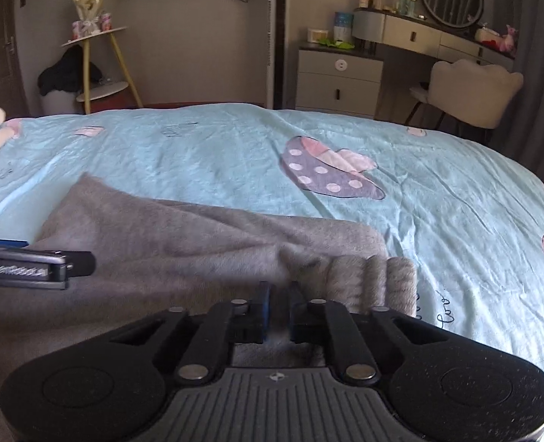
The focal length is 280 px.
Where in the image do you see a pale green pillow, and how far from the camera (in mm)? I don't see the pale green pillow anywhere in the frame.
Estimate depth: the spot at pixel (434, 48). 987 millimetres
What's the camera's distance to the yellow-legged stand? 1320 millimetres
Where in the image can you see a white chair? (471, 90)
